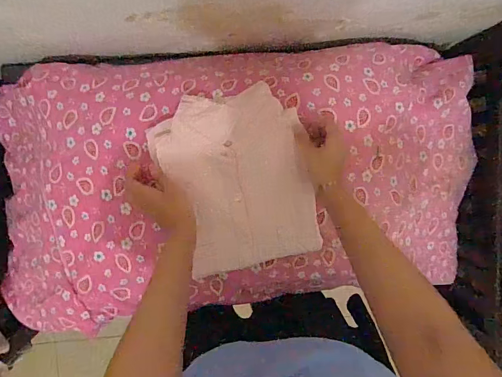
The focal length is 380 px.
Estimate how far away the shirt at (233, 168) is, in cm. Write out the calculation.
Opposite edges: (191, 95), (234, 270)
Actual span: about 27.3 cm
Apparent span = sqrt((234 - 191)^2 + (270 - 95)^2) = 180 px
Depth = focal length * actual span / apparent span = 380 * 27.3 / 180 = 57.6 cm
